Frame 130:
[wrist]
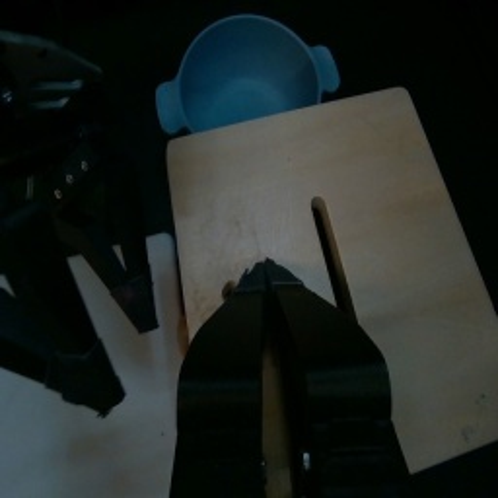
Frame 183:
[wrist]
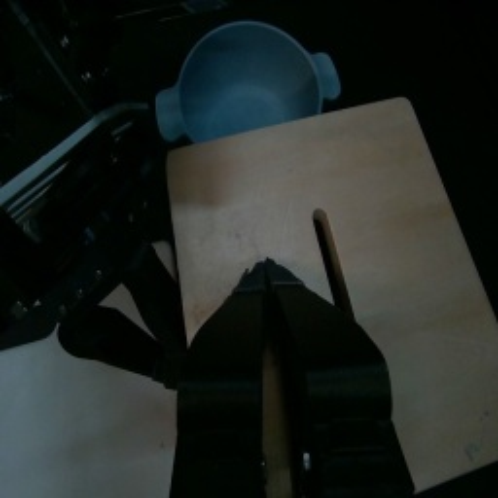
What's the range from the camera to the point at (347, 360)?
That's 2.9 in.
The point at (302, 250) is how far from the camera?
5.9 in.
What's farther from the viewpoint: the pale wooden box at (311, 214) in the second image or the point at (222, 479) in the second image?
The pale wooden box at (311, 214) in the second image lies farther out.
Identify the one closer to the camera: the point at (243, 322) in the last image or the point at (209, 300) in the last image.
the point at (243, 322) in the last image
